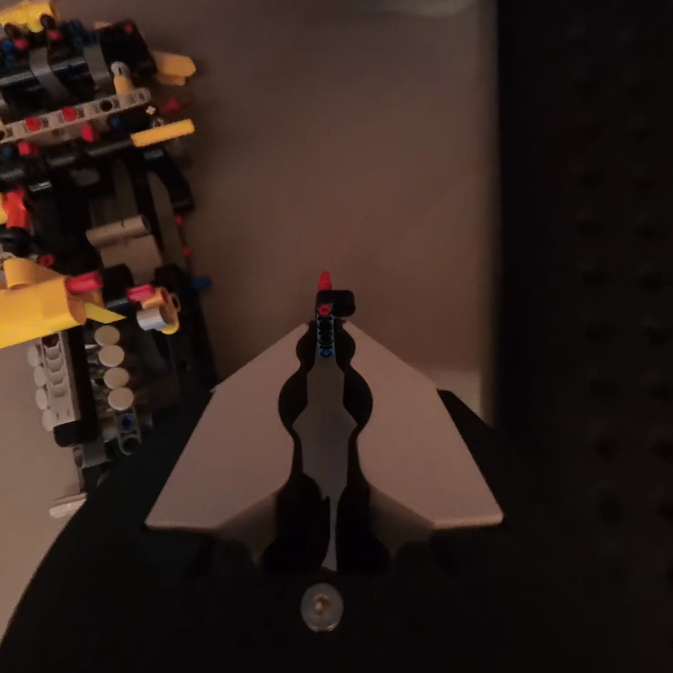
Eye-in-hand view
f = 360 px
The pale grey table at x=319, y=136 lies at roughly 187 mm from the camera.
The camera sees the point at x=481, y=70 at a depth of 192 mm.
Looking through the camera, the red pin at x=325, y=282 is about 147 mm away.
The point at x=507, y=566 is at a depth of 57 mm.
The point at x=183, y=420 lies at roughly 84 mm from the camera.
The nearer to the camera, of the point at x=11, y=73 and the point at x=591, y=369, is the point at x=591, y=369.
